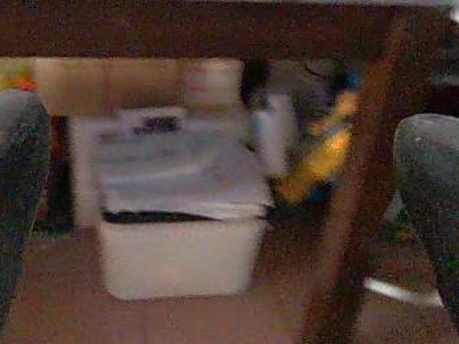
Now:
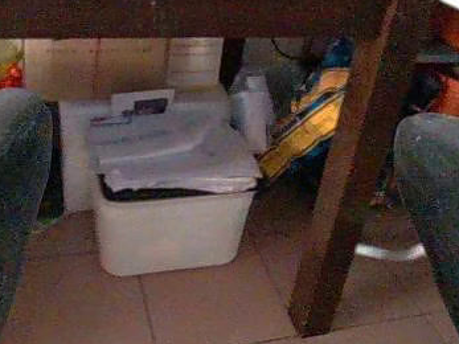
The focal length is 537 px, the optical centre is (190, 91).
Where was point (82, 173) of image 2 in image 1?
[91, 191]
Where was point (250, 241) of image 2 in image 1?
[264, 271]
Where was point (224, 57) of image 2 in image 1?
[245, 76]
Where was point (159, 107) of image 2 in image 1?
[170, 126]
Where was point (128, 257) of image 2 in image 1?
[132, 280]
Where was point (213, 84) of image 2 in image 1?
[231, 103]
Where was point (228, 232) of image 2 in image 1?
[237, 260]
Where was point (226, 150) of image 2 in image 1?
[235, 173]
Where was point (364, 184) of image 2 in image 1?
[374, 221]
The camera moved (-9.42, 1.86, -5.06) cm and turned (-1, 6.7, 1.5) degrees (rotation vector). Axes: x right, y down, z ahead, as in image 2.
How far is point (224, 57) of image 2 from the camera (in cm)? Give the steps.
Match in image 1: (245, 76)
Lens distortion: small
Without the rotation = (245, 76) rotated by (1, -6.7, -1.5) degrees = (182, 66)
Shift in x = 182 - 224 = -42 px
Pixels from centre = 182 - 190 = -8 px
Depth = (focal length * move right - pixels from centre * move ahead) / shift = (537 * (-9.42) - (-8) * (-5.06)) / (-42) = (-5058.54 - 40.48) / (-42) = -5099.02 / (-42) = 121.4 cm
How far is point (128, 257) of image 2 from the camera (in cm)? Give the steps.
Match in image 1: (132, 280)
Lens distortion: small
Without the rotation = (132, 280) rotated by (1, -6.7, -1.5) degrees = (73, 275)
Shift in x = 73 - 128 = -55 px
Pixels from centre = 73 - 190 = -117 px
Depth = (focal length * move right - pixels from centre * move ahead) / shift = (537 * (-9.42) - (-117) * (-5.06)) / (-55) = (-5058.54 - 592.02) / (-55) = -5650.56 / (-55) = 102.7 cm
